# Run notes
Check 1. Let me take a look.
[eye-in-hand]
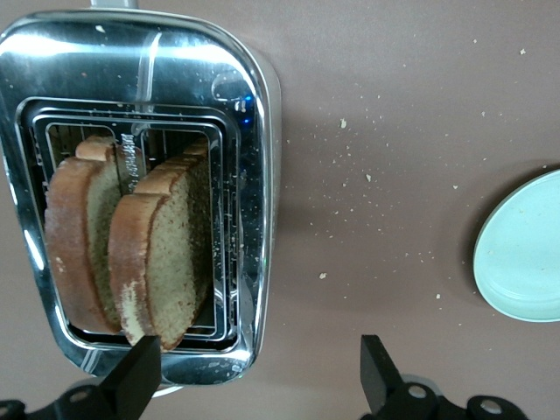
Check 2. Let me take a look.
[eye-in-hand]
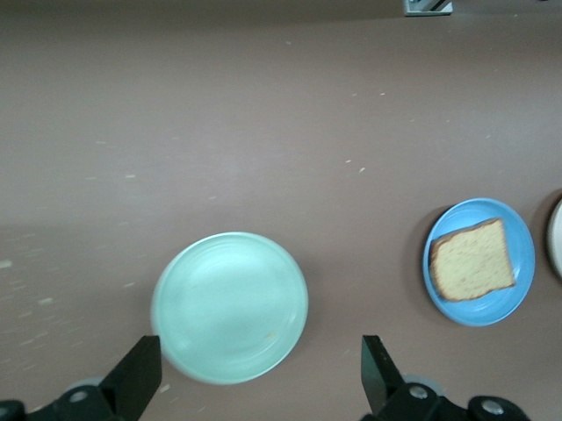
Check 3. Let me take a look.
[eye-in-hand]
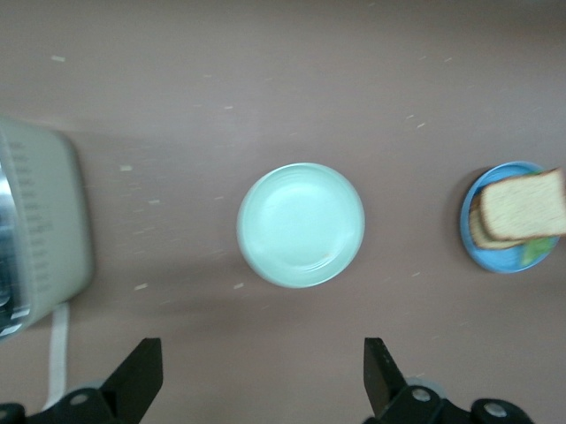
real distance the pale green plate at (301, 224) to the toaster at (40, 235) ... 351 millimeters.
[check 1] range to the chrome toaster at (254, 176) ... 188 millimeters.
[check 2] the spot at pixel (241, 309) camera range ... 467 millimeters.
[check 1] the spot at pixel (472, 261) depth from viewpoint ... 386 millimeters.
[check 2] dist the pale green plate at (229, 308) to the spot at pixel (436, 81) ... 473 millimeters.
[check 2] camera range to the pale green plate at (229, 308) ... 464 millimeters.
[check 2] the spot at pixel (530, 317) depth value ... 572 millimeters.
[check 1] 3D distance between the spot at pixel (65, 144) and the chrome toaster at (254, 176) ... 106 millimeters.
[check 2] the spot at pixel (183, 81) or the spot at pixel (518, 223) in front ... The spot at pixel (183, 81).
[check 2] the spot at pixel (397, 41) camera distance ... 527 millimeters.
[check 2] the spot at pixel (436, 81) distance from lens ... 540 millimeters.
